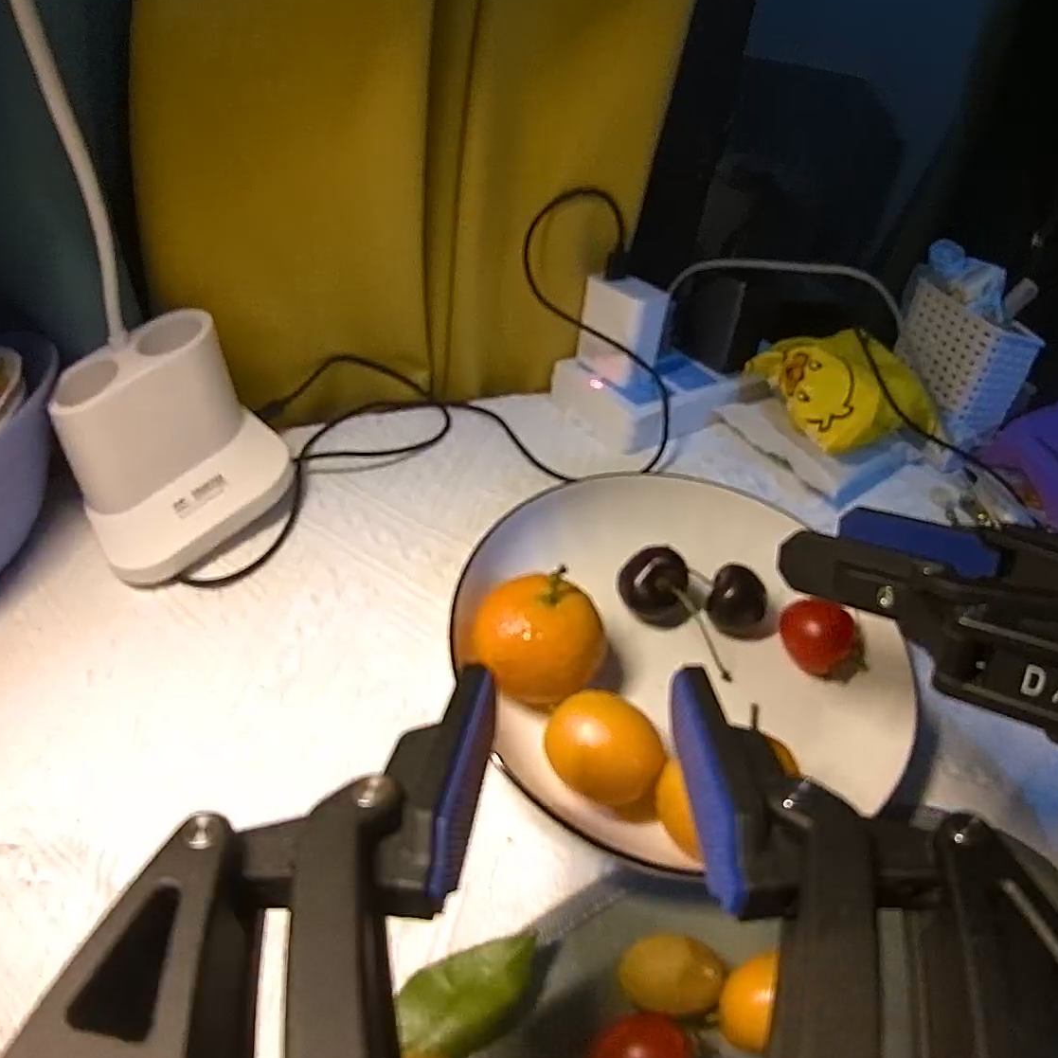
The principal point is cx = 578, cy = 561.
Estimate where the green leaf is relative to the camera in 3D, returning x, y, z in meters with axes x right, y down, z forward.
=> -0.031, 0.123, 0.115
